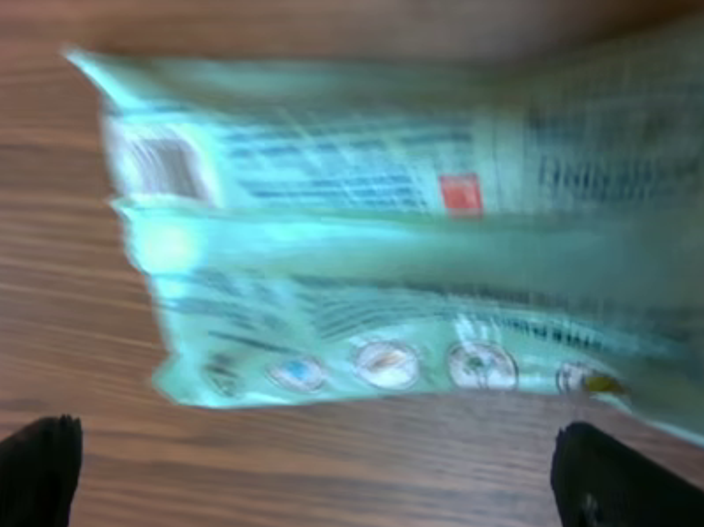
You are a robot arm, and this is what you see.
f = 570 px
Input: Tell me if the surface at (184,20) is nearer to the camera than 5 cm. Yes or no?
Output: No
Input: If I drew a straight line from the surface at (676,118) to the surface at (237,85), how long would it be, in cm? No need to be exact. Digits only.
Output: 8
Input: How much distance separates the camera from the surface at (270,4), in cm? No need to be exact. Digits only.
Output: 11
